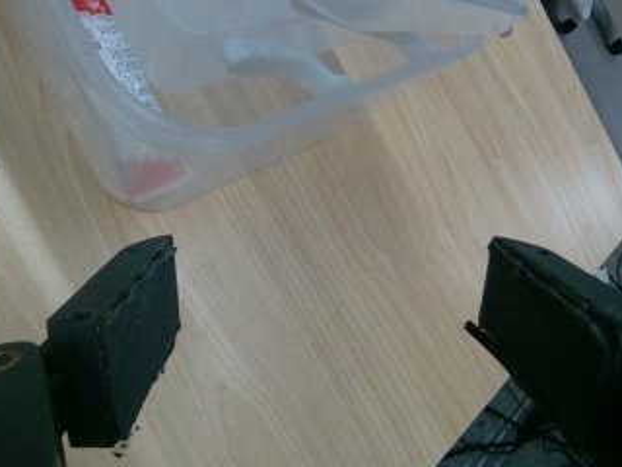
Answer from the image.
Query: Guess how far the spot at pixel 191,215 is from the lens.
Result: I'd estimate 21.8 cm.
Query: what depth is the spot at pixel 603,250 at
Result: Approximately 40.6 cm.
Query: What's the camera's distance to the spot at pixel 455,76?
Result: Estimated at 35.2 cm.
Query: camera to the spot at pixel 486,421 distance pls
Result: 112.0 cm from the camera.
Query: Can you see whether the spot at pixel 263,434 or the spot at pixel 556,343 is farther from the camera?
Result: The farther one is the spot at pixel 263,434.
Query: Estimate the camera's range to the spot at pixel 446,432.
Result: Maybe 27.0 cm.
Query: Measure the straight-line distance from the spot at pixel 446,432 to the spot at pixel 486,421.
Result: Best guess: 99.8 cm.
